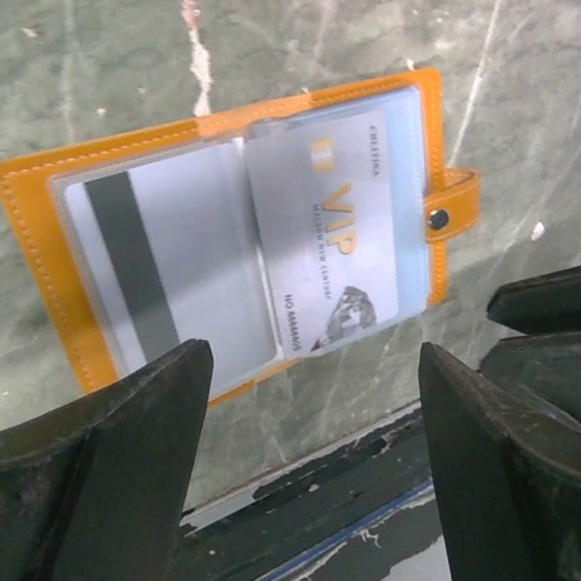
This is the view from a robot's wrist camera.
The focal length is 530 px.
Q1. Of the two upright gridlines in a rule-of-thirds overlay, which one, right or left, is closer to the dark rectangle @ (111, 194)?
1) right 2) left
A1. 2

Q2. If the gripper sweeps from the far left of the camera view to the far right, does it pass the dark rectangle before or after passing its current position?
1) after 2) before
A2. 2

